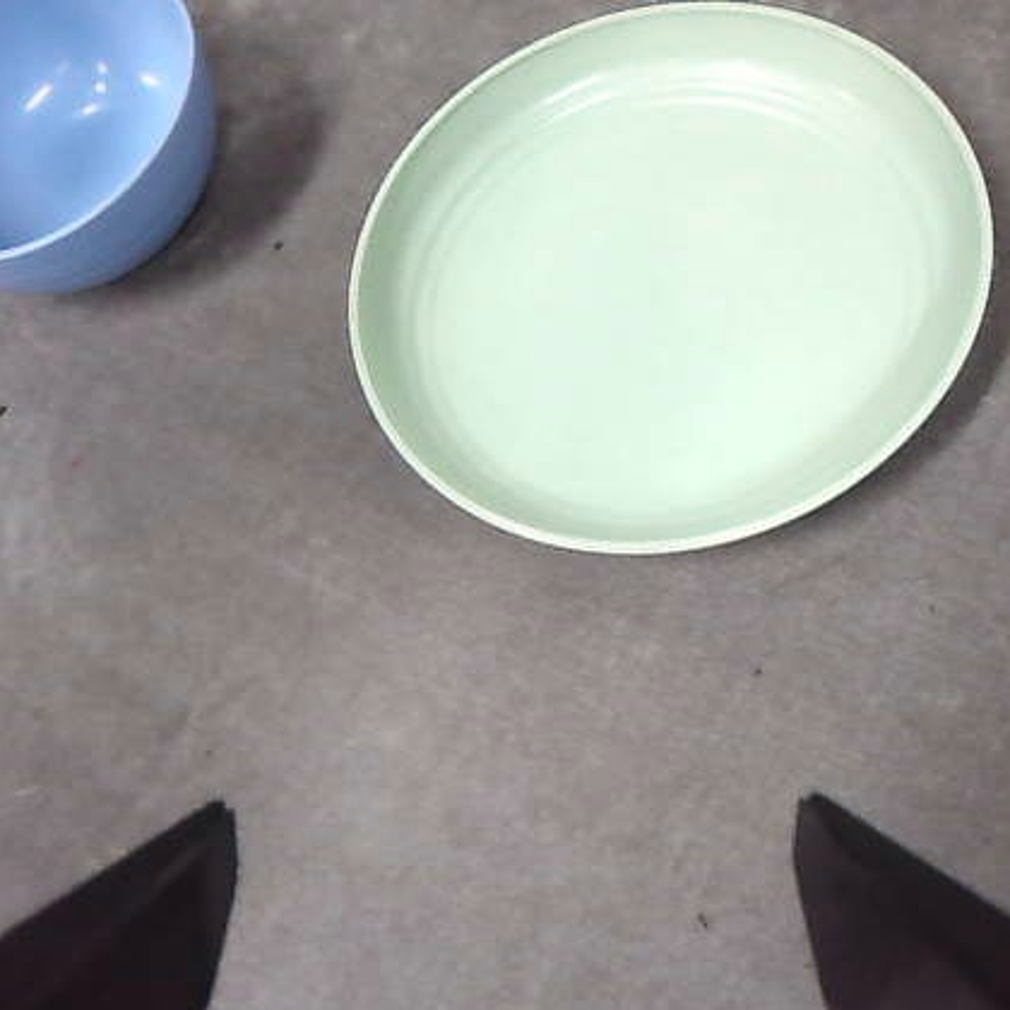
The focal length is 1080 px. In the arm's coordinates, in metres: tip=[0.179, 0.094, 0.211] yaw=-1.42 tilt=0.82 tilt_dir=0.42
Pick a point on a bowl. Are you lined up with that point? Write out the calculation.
Bowl: at (42, 135)
Spot straight below the gripper: (706, 961)
Gap right in the picture ≈ -0.250 m
Gap up in the picture ≈ 0.321 m
Picture right, in the arm's axes = (cos(yaw), sin(yaw)) = (cos(-1.42), sin(-1.42)) = (0.150, -0.989)
Picture up, in the arm's axes = (-sin(yaw), cos(yaw)) = (0.989, 0.150)
Move = gap right · picture right + gap up · picture up = -0.250 · (0.150, -0.989) + 0.321 · (0.989, 0.150) = (0.280, 0.295) m
Goal = tip + move = (0.179, 0.094) + (0.280, 0.295) = (0.459, 0.389) m
Length of the move = √(0.280² + 0.295²) = 0.407 m
Lined up (within 0.02 m)? 0.407 ≥ 0.02, so no
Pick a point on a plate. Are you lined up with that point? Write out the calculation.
Plate: at (669, 270)
Spot straight below the gripper: (706, 961)
Gap right in the picture ≈ 0.002 m
Gap up in the picture ≈ 0.218 m
Picture right, in the arm's axes = (cos(yaw), sin(yaw)) = (cos(-1.42), sin(-1.42)) = (0.150, -0.989)
Picture up, in the arm's axes = (-sin(yaw), cos(yaw)) = (0.989, 0.150)
Move = gap right · picture right + gap up · picture up = 0.002 · (0.150, -0.989) + 0.218 · (0.989, 0.150) = (0.216, 0.031) m
Goal = tip + move = (0.179, 0.094) + (0.216, 0.031) = (0.395, 0.125) m
Length of the move = √(0.216² + 0.031²) = 0.218 m
Lined up (within 0.02 m)? 0.218 ≥ 0.02, so no
